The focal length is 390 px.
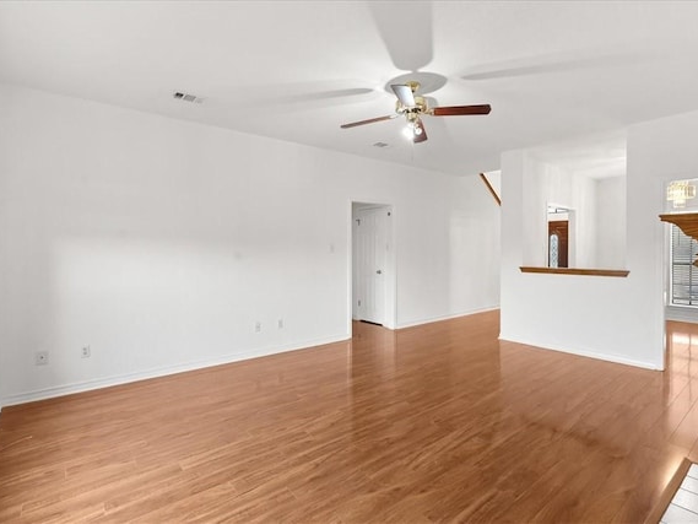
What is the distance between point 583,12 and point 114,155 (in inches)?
157

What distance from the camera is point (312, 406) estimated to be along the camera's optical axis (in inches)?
128

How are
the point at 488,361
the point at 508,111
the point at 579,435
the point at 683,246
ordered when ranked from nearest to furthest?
the point at 579,435
the point at 508,111
the point at 488,361
the point at 683,246

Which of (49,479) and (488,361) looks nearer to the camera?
(49,479)

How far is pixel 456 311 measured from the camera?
7319 millimetres

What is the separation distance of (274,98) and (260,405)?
2734 mm

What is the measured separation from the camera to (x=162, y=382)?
152 inches

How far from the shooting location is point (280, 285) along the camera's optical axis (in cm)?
499

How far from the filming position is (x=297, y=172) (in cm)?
511

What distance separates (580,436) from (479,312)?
5.16 meters

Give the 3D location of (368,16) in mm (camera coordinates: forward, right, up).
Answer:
(2270, 117, 1444)

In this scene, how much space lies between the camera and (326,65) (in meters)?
2.90

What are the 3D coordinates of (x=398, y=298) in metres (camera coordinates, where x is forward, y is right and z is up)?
(6.32, 0.81, -0.61)

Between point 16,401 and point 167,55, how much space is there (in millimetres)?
3109

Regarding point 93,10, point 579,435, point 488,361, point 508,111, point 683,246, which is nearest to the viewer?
point 93,10

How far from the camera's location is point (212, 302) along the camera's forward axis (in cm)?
441

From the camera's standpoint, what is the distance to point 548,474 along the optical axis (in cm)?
223

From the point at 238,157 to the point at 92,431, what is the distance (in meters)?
3.07

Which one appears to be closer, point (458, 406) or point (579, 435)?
point (579, 435)

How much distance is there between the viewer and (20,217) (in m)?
3.37

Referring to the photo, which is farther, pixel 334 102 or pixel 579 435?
pixel 334 102

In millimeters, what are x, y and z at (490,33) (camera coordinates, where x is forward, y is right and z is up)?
(2445, 901, 1455)

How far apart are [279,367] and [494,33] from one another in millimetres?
3678
